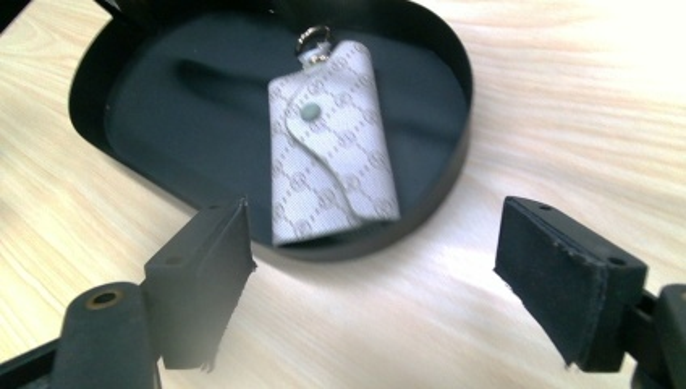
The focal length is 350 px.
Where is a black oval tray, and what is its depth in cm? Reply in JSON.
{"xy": [86, 98], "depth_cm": 26.7}
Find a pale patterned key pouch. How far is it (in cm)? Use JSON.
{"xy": [332, 138], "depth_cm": 16.9}
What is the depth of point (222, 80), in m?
0.25
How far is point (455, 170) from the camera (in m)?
0.16
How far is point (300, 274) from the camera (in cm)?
18.0
